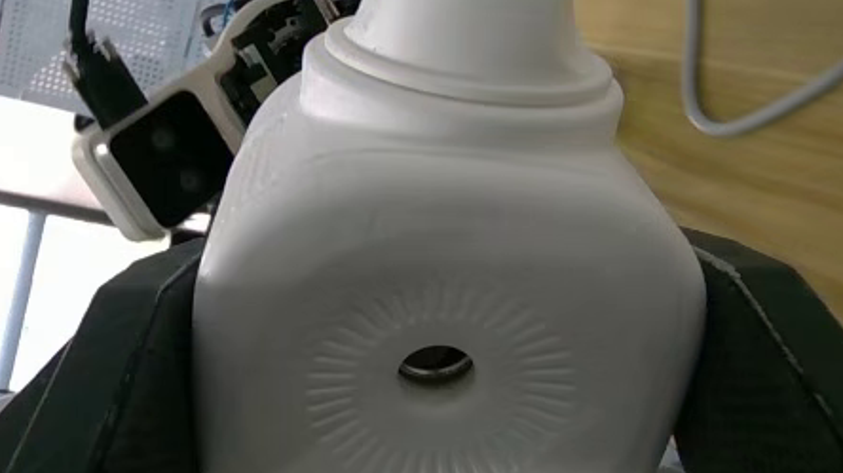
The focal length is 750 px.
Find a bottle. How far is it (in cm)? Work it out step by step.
Pixel: (449, 299)
Opposite edges: (213, 226), (703, 288)
Span in pixels = √((703 - 213)² + (288 - 226)²) = 494 px
Physical span ≈ 5.2 cm
Distance from the camera = focal length · physical span / span in pixels = 750 · 5.2 / 494 = 7.9 cm
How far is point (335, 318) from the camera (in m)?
0.077
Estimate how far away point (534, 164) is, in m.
0.075
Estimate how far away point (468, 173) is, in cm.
7.3
